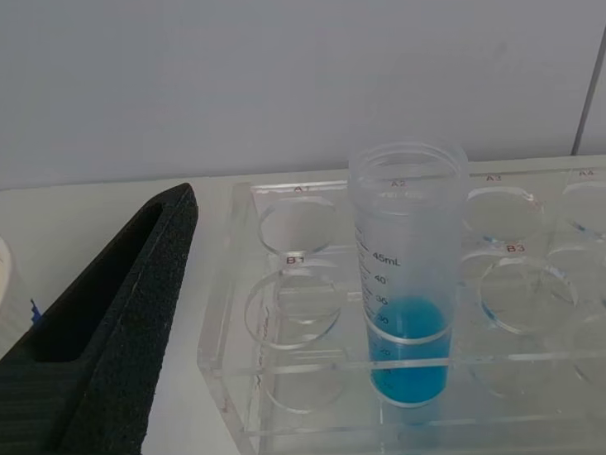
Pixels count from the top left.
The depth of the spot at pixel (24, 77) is 30 cm.
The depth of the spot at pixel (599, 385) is 21 cm.
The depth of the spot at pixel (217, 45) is 28 cm.
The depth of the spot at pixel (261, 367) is 22 cm.
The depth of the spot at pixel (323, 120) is 31 cm.
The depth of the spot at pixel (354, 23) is 27 cm.
